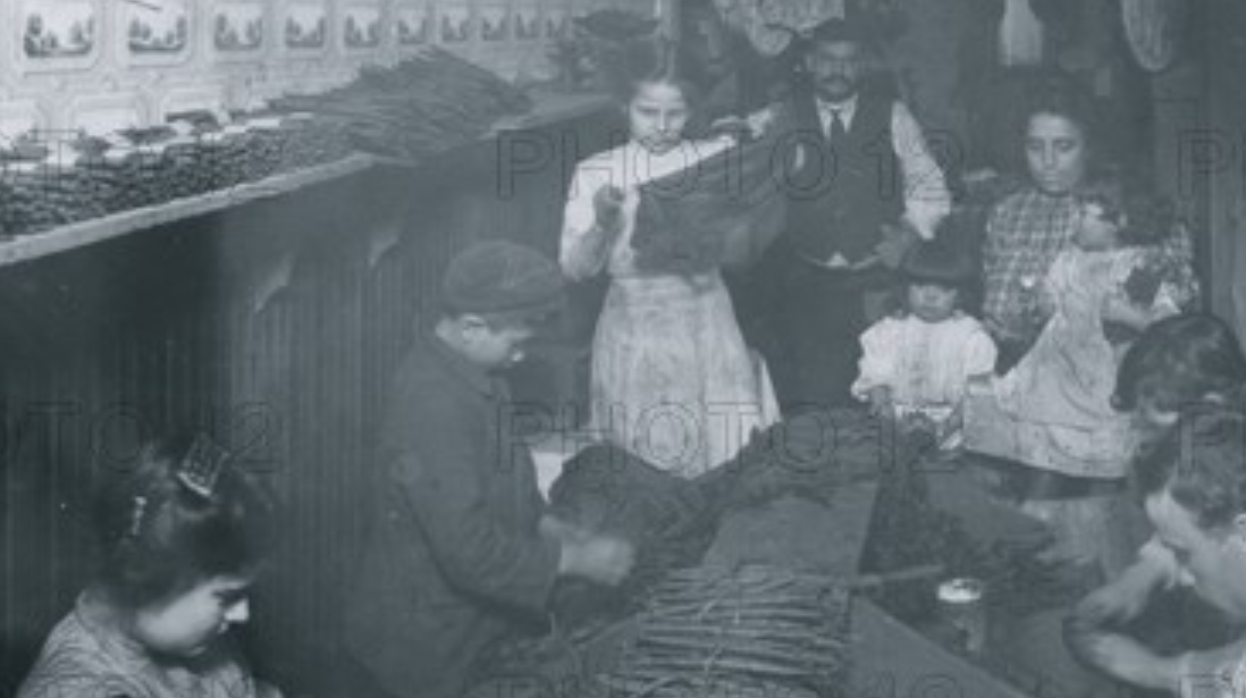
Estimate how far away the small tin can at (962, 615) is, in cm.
524.6
